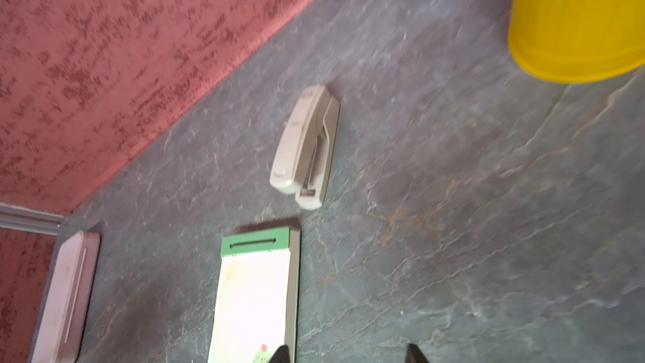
Operator: Quick one: is the beige stapler at column 300, row 173 under 2 centimeters wide? Return a boolean.
Robot: False
Operator: Work out how long the beige stapler at column 300, row 173 is. Use cm.
Robot: 10.0 centimeters
Operator: how far the green strip at column 271, row 239 from the beige stapler at column 300, row 173
Use cm.
Robot: 6.8 centimeters
